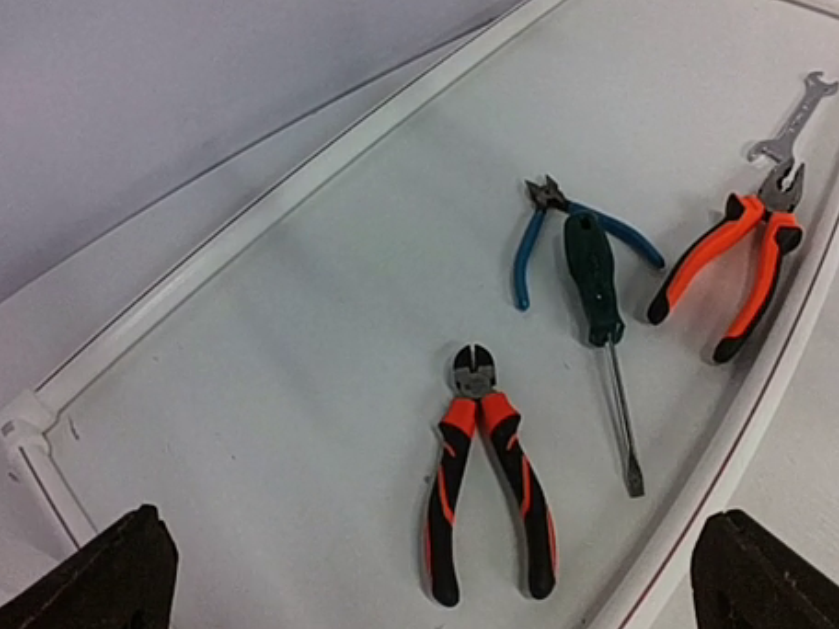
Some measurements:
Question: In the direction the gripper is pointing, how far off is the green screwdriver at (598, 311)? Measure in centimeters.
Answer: 26.1 centimetres

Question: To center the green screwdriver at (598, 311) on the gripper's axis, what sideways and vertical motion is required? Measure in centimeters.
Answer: 9.9 centimetres right, then 11.6 centimetres down

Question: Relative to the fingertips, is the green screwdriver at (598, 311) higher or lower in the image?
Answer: higher

